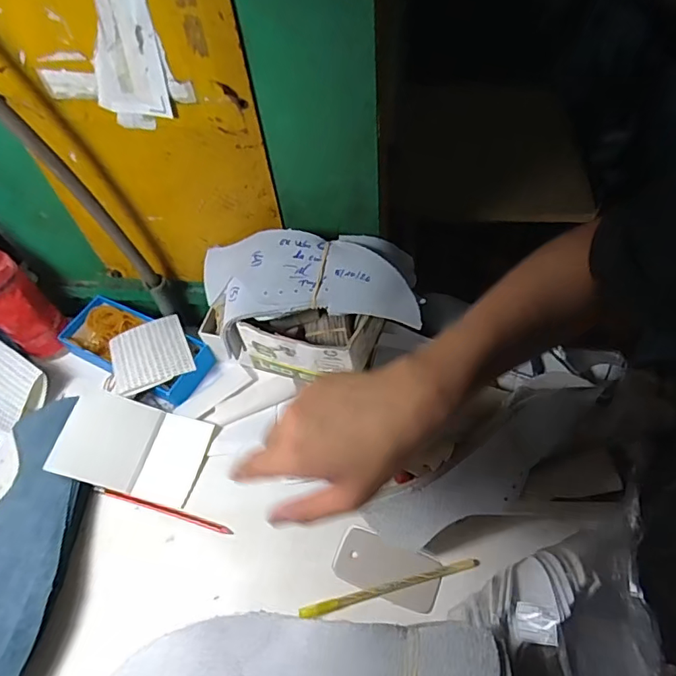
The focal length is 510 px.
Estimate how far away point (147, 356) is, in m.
0.606
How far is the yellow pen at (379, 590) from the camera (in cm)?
49.6
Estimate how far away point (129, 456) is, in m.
0.557
